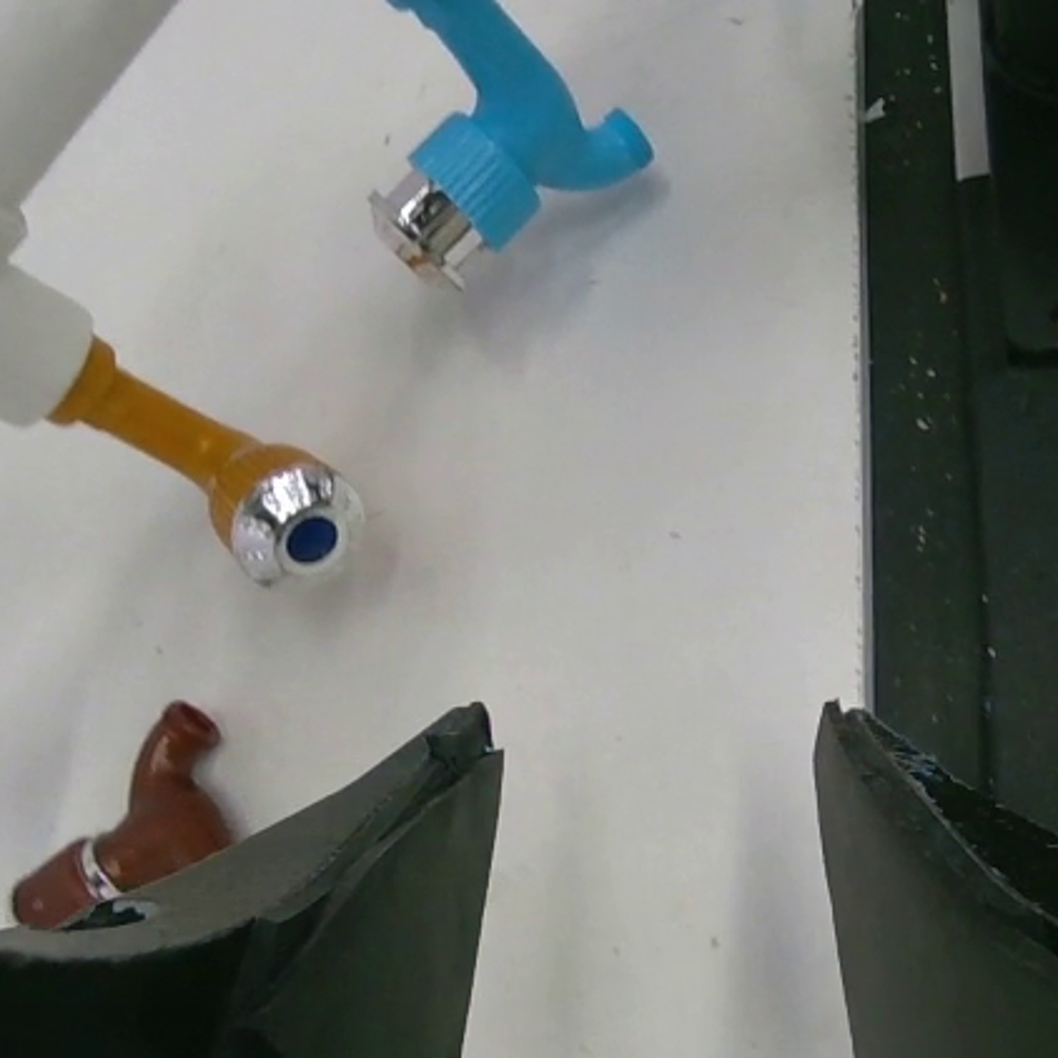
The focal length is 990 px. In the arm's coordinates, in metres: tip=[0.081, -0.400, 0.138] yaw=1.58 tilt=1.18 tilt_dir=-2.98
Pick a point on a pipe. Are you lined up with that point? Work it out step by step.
Pipe: at (41, 61)
Where the gripper would land, going straight down: (831, 797)
Gap right in the picture ≈ -0.138 m
Gap up in the picture ≈ 0.152 m
Picture right, in the arm's axes = (cos(yaw), sin(yaw)) = (cos(1.58), sin(1.58)) = (-0.009, 1.000)
Picture up, in the arm's axes = (-sin(yaw), cos(yaw)) = (-1.000, -0.009)
Move = gap right * picture right + gap up * picture up = -0.138 * (-0.009, 1.000) + 0.152 * (-1.000, -0.009) = (-0.151, -0.139) m
New position = tip + move = (0.081, -0.400) + (-0.151, -0.139) = (-0.070, -0.539) m
Distance to move = sqrt((-0.151)^2 + (-0.139)^2) = 0.205 m
Lined up (within 0.02 m)? 0.205 >= 0.02, so no
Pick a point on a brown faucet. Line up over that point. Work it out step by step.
Brown faucet: at (174, 826)
Where the gripper would land, going straight down: (831, 797)
Gap right in the picture ≈ -0.207 m
Gap up in the picture ≈ -0.005 m
Picture right, in the arm's axes = (cos(yaw), sin(yaw)) = (cos(1.58), sin(1.58)) = (-0.009, 1.000)
Picture up, in the arm's axes = (-sin(yaw), cos(yaw)) = (-1.000, -0.009)
Move = gap right * picture right + gap up * picture up = -0.207 * (-0.009, 1.000) + (-0.005) * (-1.000, -0.009) = (0.007, -0.207) m
New position = tip + move = (0.081, -0.400) + (0.007, -0.207) = (0.088, -0.607) m
Distance to move = sqrt(0.007^2 + (-0.207)^2) = 0.207 m
Already lined up (within 0.02 m)? 0.207 >= 0.02, so no
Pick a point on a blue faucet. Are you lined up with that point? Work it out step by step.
Blue faucet: at (470, 194)
Where the gripper would land, going straight down: (831, 797)
Gap right in the picture ≈ -0.084 m
Gap up in the picture ≈ 0.169 m
Picture right, in the arm's axes = (cos(yaw), sin(yaw)) = (cos(1.58), sin(1.58)) = (-0.009, 1.000)
Picture up, in the arm's axes = (-sin(yaw), cos(yaw)) = (-1.000, -0.009)
Move = gap right * picture right + gap up * picture up = -0.084 * (-0.009, 1.000) + 0.169 * (-1.000, -0.009) = (-0.168, -0.086) m
New position = tip + move = (0.081, -0.400) + (-0.168, -0.086) = (-0.087, -0.486) m
Distance to move = sqrt((-0.168)^2 + (-0.086)^2) = 0.189 m
Lined up (within 0.02 m)? 0.189 >= 0.02, so no
